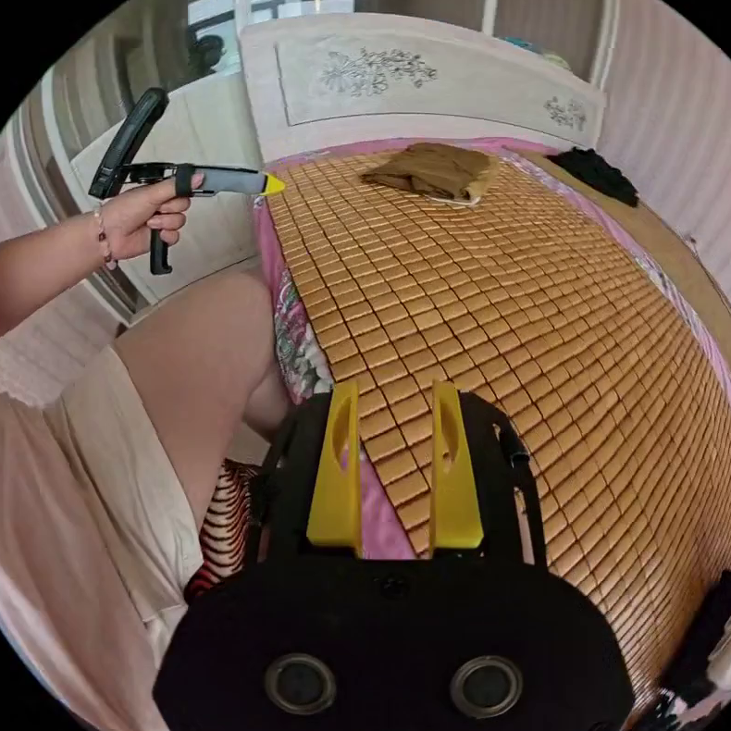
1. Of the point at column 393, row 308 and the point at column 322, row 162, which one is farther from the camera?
The point at column 322, row 162
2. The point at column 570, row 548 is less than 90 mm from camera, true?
No
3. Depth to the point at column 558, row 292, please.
364 mm
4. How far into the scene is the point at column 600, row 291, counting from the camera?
370 mm
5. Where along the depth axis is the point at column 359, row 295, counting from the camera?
360 mm
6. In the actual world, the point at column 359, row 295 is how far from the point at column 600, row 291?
469 mm
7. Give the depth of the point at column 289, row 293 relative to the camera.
378 mm
